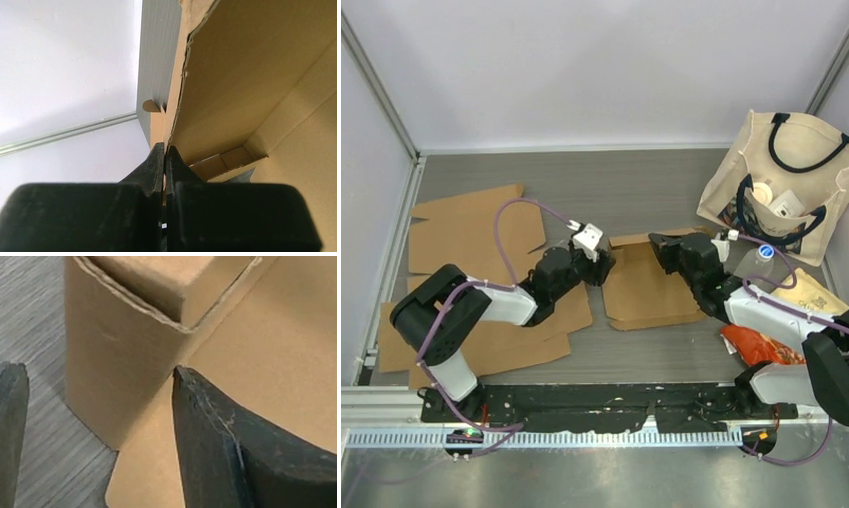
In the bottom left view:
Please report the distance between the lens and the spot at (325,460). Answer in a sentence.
The spot at (325,460) sits about 8.4 cm away.
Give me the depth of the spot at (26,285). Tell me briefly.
Looks like 23.8 cm.
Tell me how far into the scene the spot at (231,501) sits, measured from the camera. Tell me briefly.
8.4 cm.
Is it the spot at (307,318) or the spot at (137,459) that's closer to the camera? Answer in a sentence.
The closer one is the spot at (137,459).
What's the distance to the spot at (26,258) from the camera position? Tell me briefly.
About 24.3 cm from the camera.
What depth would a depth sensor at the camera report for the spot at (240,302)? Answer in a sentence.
The depth is 25.5 cm.
